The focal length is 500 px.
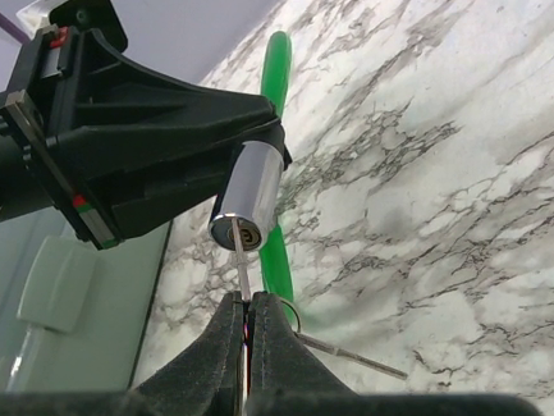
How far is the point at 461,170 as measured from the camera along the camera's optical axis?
0.934 feet

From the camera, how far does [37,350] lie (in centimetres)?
46.6

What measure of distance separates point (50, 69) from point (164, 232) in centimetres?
40.5

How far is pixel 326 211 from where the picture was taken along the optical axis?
0.373 m

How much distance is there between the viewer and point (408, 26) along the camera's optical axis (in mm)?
387

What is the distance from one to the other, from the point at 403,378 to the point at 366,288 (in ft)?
0.216

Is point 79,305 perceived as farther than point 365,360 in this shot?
Yes

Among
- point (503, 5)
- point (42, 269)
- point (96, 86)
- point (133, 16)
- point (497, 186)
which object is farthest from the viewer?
point (133, 16)

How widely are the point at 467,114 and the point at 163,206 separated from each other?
0.188 m

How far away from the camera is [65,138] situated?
0.190 m

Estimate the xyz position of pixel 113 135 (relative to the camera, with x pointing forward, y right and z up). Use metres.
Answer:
(0.193, -0.063, 0.028)

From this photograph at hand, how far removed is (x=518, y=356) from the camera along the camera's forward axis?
0.212 m

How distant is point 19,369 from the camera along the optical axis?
457 mm

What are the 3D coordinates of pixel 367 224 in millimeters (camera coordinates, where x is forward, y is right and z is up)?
(330, 60, -11)

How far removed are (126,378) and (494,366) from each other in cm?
42.1

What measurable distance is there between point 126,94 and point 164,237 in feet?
1.299

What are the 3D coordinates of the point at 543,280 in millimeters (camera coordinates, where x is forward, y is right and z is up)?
(219, 118, -32)

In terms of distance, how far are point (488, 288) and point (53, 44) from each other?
23.9 centimetres

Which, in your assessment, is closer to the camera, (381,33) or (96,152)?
(96,152)

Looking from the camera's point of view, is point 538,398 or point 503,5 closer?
point 538,398

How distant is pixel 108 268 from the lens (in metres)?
0.543

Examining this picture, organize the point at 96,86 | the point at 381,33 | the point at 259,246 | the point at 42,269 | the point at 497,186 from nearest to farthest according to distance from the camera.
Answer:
the point at 259,246, the point at 96,86, the point at 497,186, the point at 381,33, the point at 42,269

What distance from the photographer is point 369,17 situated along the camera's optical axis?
17.40 inches
